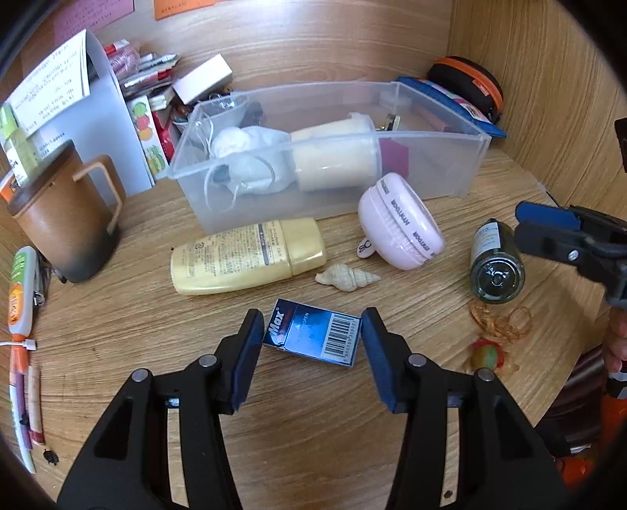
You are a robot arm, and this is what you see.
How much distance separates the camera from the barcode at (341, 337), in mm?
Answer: about 115 mm
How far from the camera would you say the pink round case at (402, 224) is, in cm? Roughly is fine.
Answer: about 12 cm
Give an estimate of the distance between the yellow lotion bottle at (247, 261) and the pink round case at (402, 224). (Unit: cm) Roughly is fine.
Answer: about 9 cm
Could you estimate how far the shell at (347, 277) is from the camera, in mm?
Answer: about 148 mm
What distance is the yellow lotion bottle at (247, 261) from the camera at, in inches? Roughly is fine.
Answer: about 6 in
